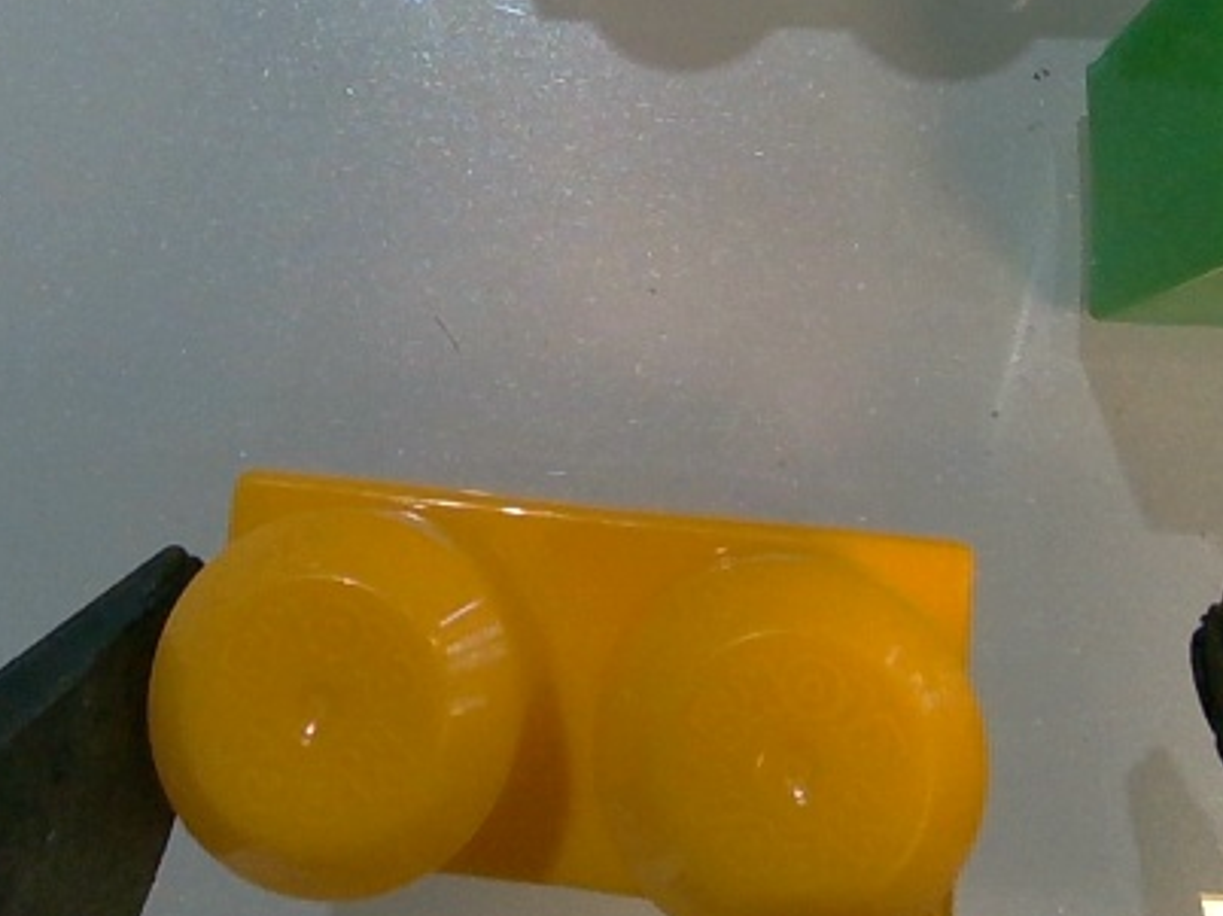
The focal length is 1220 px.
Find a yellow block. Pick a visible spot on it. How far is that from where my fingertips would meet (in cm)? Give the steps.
Where the fingertips would meet: at (697, 600), depth ~ 10.2 cm
Yellow block: at (704, 716), depth ~ 7.6 cm
Ahead = object depth - fingertip depth = 7.6 - 10.2 = -2.6 cm
Right of the fingertips ~ -0.2 cm
Down from the fingertips ~ 0.2 cm
Straight-line distance = sqrt(ahead**2 + right**2 + down**2) = sqrt((-2.6)**2 + (-0.2)**2 + 0.2**2) = 2.6 cm
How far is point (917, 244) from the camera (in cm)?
14.4
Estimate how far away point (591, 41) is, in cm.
15.1
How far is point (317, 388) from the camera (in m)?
0.145
